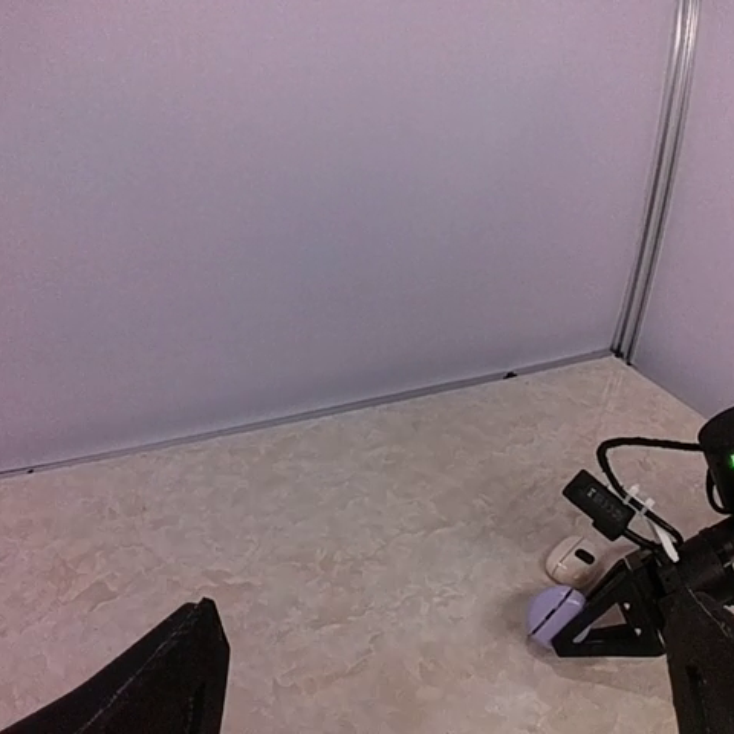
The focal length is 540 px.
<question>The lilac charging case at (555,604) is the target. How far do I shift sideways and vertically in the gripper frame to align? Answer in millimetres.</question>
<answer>The gripper should go 87mm right and 230mm down.</answer>
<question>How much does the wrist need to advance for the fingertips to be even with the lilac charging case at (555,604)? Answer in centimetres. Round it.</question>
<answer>The lilac charging case at (555,604): 19cm.</answer>
